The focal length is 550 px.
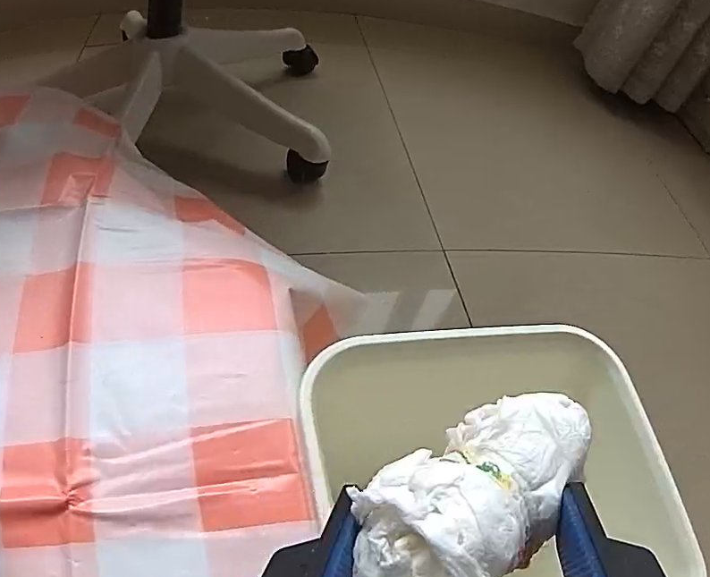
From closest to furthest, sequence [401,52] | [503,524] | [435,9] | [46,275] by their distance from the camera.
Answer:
[503,524] < [46,275] < [401,52] < [435,9]

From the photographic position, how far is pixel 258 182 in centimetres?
78.2

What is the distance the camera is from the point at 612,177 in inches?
39.60

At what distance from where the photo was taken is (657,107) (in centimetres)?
131.3

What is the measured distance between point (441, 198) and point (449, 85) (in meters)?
0.371

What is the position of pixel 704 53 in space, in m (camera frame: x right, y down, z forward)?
(0.807, -0.617, 1.065)

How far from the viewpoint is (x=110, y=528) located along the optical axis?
23.3 cm

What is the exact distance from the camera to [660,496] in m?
0.297

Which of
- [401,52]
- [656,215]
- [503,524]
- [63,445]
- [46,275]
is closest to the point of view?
[503,524]

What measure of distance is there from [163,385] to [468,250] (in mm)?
575

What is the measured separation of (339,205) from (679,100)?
99.4 cm

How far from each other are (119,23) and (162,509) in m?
1.132

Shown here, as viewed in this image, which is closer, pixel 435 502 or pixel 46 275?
pixel 435 502

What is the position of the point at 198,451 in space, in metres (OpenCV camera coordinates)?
(-0.083, 0.080, 0.268)

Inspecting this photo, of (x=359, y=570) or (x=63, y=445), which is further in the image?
(x=63, y=445)

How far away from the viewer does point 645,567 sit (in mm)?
76

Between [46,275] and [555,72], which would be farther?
[555,72]

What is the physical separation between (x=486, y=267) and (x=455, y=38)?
0.747m

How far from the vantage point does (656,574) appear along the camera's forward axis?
0.241ft

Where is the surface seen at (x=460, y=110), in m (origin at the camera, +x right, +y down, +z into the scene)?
(0.192, -0.349, 1.020)

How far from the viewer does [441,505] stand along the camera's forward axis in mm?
100

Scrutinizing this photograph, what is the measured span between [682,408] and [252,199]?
0.687 metres

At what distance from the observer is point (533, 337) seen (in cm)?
35.4
